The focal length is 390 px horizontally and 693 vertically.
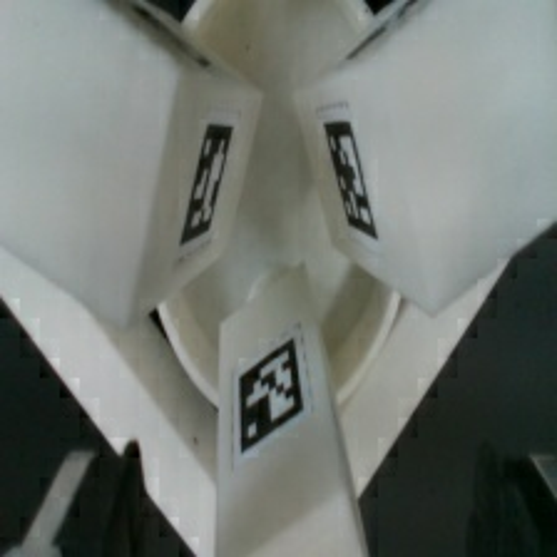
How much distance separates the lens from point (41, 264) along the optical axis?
8.5 centimetres

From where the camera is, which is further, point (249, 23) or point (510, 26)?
point (249, 23)

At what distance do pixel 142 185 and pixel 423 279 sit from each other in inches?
2.46

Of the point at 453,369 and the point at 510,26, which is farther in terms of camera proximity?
the point at 453,369

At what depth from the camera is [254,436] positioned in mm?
117

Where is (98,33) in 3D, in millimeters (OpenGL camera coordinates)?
(-37, 27, -79)

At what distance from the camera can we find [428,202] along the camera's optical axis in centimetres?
8.5

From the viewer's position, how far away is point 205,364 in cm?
16.1

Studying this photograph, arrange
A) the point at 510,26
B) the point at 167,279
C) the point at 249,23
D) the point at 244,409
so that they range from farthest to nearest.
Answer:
the point at 249,23
the point at 244,409
the point at 167,279
the point at 510,26

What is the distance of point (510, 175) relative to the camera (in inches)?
3.25

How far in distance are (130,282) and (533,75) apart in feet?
0.29

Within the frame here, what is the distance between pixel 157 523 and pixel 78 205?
144 mm

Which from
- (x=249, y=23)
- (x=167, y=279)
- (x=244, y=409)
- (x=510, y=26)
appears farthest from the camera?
(x=249, y=23)

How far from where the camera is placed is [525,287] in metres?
0.18

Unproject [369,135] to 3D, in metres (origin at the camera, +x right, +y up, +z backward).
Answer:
(0.021, 0.019, -0.094)

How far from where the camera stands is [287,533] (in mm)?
98

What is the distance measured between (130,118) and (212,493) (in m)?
0.11

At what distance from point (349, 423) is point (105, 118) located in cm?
11.6

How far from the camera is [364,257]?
121 millimetres

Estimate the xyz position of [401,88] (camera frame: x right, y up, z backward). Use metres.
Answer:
(0.025, 0.022, -0.082)

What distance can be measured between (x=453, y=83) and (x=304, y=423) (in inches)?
2.47

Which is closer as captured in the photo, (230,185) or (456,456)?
(230,185)

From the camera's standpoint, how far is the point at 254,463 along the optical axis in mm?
112
